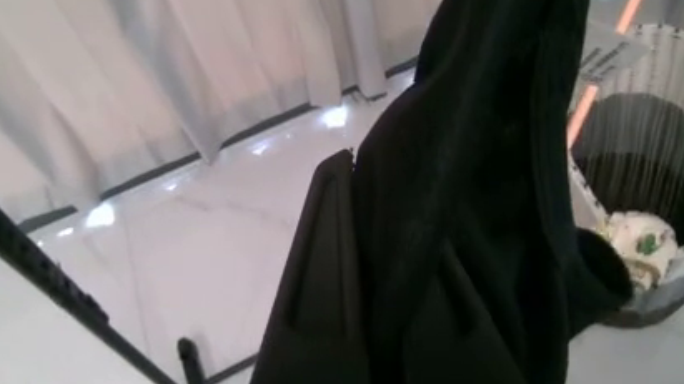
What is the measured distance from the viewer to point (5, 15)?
3.946ft

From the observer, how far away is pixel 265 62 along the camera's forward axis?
1.594 m

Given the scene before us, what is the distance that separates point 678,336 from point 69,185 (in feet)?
5.096

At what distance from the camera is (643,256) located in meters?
0.724

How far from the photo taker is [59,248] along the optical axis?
154.8cm

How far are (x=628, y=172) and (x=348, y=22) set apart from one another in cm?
80.2

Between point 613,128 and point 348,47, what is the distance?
2.457ft

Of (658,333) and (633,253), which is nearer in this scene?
(633,253)

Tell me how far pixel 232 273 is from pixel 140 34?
66.3 cm

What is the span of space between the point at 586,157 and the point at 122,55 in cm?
117.6

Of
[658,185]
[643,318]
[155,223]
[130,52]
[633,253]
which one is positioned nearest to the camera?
[633,253]

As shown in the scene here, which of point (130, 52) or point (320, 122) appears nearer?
point (130, 52)

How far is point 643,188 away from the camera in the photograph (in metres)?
1.228

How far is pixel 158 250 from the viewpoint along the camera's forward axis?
1481 mm

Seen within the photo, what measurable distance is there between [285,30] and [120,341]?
1.018 m

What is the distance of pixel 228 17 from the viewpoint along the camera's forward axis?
57.02 inches

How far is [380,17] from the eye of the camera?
162.2 cm

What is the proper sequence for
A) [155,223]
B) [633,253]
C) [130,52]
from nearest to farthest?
1. [633,253]
2. [130,52]
3. [155,223]

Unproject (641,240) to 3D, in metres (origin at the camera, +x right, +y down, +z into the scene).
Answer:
(0.402, 0.065, 0.743)

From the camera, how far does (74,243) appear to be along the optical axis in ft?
5.083

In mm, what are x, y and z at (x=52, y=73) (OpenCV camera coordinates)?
(-753, -307, 1350)

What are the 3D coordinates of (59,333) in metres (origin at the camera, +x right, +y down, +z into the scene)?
(-0.734, 0.368, 1.357)
